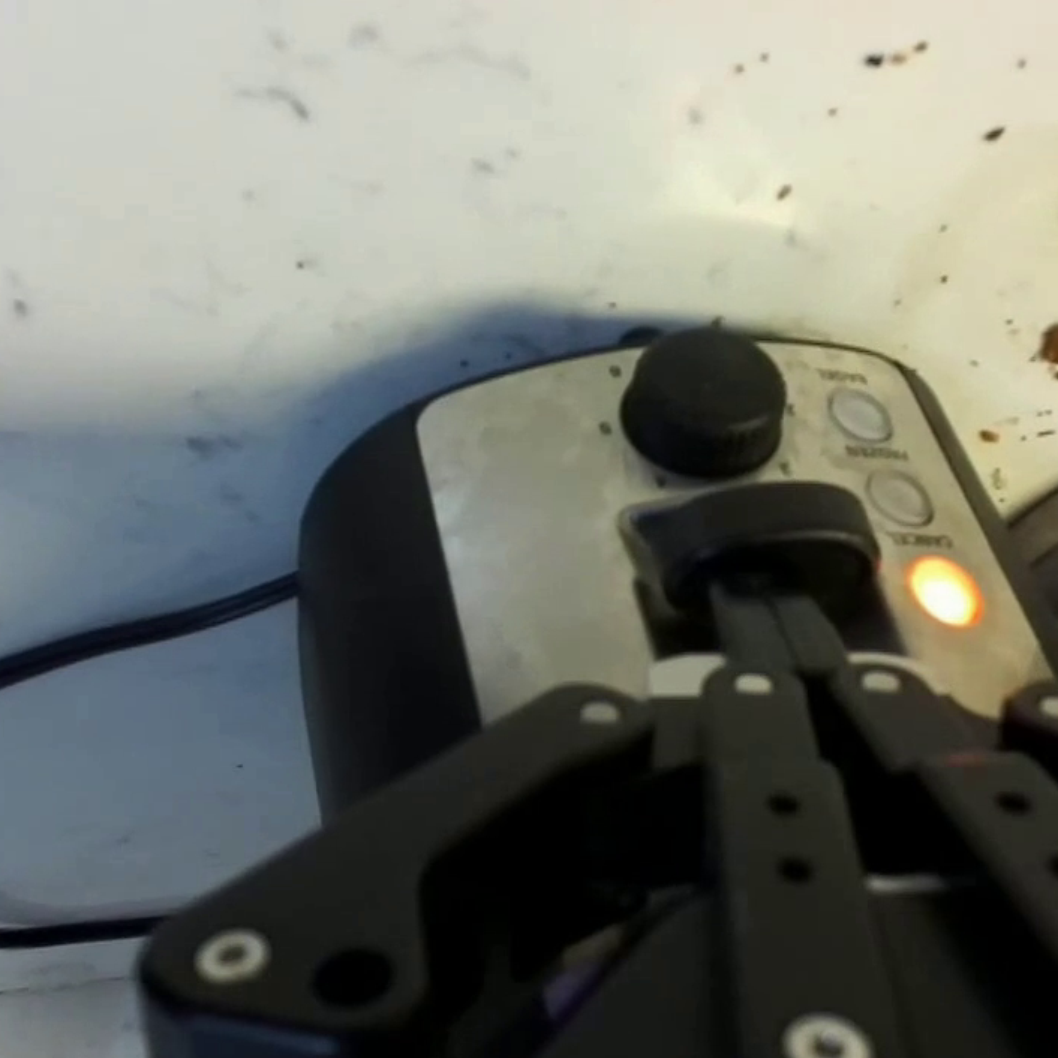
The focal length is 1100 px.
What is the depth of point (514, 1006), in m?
0.11
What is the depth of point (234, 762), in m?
0.34
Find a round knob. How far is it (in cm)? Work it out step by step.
Position in the image: (706, 394)
Edges: (626, 390), (781, 416)
Apparent span = sqrt((781 - 626)**2 + (416 - 390)**2) = 157 px
True span ~ 2.7 cm
Depth = focal length * true span / apparent span = 1100 * 2.7 / 157 = 18.9 cm
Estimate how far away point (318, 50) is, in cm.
17.2
